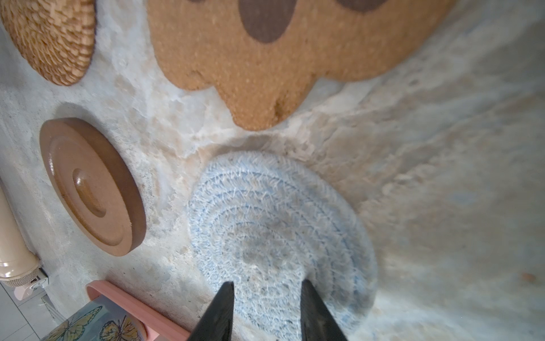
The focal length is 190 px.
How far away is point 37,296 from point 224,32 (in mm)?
794

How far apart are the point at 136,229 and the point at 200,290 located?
0.215ft

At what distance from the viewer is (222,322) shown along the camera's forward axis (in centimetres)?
7.0

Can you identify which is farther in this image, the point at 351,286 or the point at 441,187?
the point at 351,286

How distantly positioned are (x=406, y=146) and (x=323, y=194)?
3.1cm

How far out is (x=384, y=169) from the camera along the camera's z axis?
0.216 ft

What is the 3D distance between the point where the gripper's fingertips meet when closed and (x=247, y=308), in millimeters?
35

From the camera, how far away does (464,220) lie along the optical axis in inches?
2.41

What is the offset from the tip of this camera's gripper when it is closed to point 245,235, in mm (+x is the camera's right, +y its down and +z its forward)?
(-8, -26, 4)

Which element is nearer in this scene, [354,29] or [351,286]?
[354,29]

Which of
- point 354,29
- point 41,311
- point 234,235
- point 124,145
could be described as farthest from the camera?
point 41,311

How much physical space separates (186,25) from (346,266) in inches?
4.35

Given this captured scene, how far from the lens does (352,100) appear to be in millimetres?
63

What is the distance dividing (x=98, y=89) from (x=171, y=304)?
17.4 centimetres

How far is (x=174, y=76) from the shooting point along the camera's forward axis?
8.1 cm

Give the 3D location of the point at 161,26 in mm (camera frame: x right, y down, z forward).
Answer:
(-40, -58, 75)

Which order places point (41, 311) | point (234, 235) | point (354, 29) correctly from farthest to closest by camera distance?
point (41, 311) > point (234, 235) > point (354, 29)

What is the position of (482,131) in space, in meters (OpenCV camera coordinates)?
(0.061, -0.014, 0.053)

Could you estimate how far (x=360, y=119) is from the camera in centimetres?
6.4

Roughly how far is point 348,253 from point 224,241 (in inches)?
2.48

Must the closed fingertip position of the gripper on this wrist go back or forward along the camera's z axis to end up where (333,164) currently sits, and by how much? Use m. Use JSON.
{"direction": "back", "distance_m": 0.022}

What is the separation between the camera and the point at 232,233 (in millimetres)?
102

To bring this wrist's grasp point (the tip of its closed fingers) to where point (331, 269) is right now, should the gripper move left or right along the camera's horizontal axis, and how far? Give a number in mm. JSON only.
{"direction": "right", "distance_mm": 32}

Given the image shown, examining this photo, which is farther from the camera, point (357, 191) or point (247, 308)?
point (247, 308)

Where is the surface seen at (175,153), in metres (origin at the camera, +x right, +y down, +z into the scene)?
(-0.049, -0.016, 0.107)

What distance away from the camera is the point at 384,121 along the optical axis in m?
0.06

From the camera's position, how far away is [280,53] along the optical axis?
0.200ft
